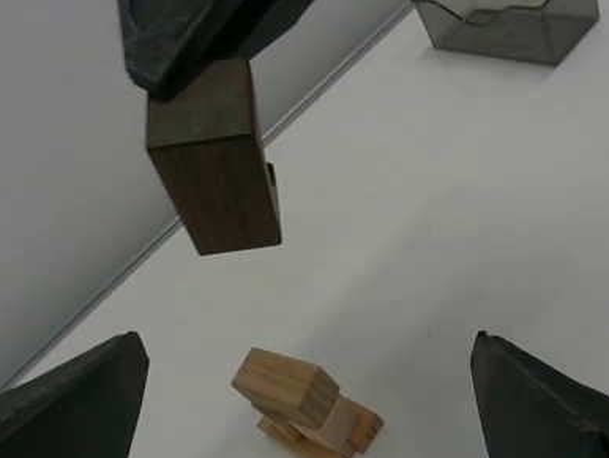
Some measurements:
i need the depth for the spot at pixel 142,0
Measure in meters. 0.181 meters
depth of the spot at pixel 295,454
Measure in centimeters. 41.2 centimeters
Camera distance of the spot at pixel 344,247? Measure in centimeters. 53.8 centimeters
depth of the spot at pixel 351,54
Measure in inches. 30.5 inches
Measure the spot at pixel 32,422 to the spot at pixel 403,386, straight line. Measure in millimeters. 346 millimeters
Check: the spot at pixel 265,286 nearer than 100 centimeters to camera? yes
